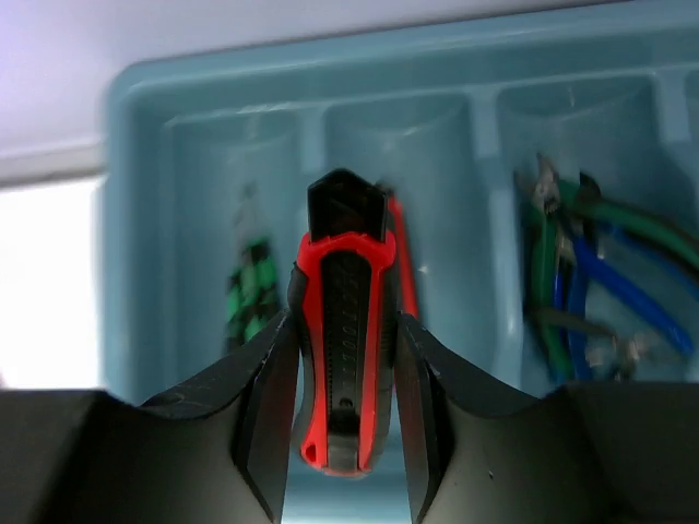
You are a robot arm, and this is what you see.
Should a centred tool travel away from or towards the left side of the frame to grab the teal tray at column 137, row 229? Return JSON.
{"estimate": "towards"}
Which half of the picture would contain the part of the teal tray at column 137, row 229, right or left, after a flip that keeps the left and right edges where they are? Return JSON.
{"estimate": "left"}
